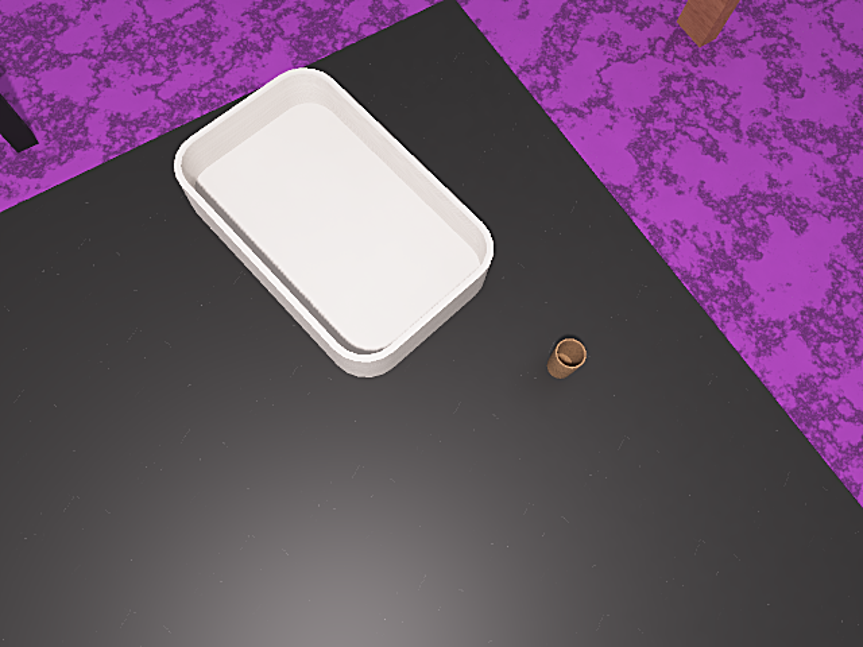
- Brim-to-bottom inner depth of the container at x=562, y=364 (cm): 5.3 cm
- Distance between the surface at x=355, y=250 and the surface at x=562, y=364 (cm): 31.7 cm
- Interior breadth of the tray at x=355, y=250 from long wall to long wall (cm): 23.4 cm
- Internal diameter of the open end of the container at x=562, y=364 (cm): 3.4 cm
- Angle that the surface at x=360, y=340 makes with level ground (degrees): 0 deg
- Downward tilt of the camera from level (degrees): 71 deg
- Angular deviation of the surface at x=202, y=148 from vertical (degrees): 0 deg
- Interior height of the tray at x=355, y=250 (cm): 6.5 cm
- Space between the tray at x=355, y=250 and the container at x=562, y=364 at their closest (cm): 12.8 cm
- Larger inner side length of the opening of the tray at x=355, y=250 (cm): 37.8 cm
